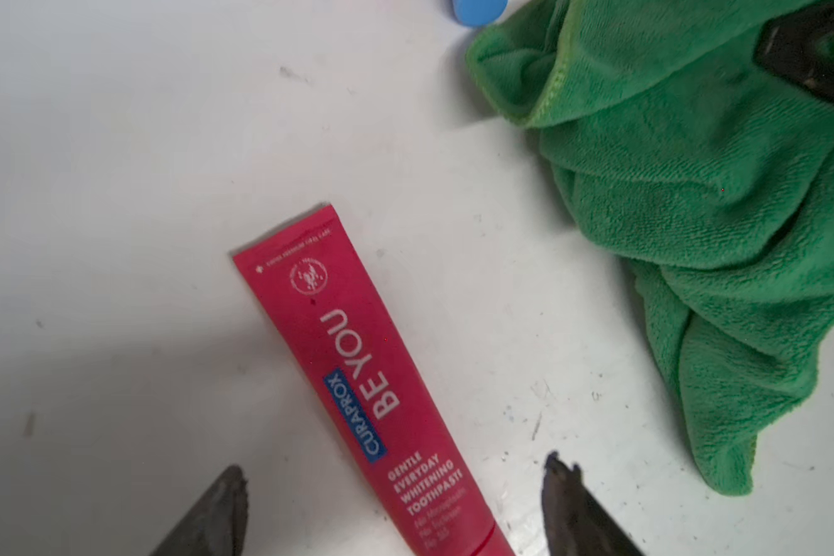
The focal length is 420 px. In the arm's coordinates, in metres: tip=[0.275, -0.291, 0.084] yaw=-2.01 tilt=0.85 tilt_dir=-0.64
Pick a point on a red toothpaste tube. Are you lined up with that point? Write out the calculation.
Red toothpaste tube: at (363, 395)
Spot straight below the gripper: (356, 456)
Error right in the image ≈ 0.001 m
Error up in the image ≈ 0.019 m
Image right, in the arm's axes = (cos(yaw), sin(yaw)) = (cos(-2.01), sin(-2.01)) = (-0.425, -0.905)
Image up, in the arm's axes = (-sin(yaw), cos(yaw)) = (0.905, -0.425)
Move = error right * image right + error up * image up = 0.001 * (-0.425, -0.905) + 0.019 * (0.905, -0.425) = (0.017, -0.009) m
New position = tip + move = (0.275, -0.291) + (0.017, -0.009) = (0.292, -0.300) m
Length of the move = sqrt(0.017^2 + (-0.009)^2) = 0.019 m
Lined up (within 0.02 m)? 0.019 < 0.02, so yes
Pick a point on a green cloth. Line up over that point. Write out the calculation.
Green cloth: at (703, 199)
Spot straight below the gripper: (356, 456)
Error right in the image ≈ 0.114 m
Error up in the image ≈ 0.079 m
Image right, in the arm's axes = (cos(yaw), sin(yaw)) = (cos(-2.01), sin(-2.01)) = (-0.425, -0.905)
Image up, in the arm's axes = (-sin(yaw), cos(yaw)) = (0.905, -0.425)
Move = error right * image right + error up * image up = 0.114 * (-0.425, -0.905) + 0.079 * (0.905, -0.425) = (0.023, -0.137) m
New position = tip + move = (0.275, -0.291) + (0.023, -0.137) = (0.298, -0.428) m
Length of the move = sqrt(0.023^2 + (-0.137)^2) = 0.139 m
Already lined up (within 0.02 m)? 0.139 >= 0.02, so no
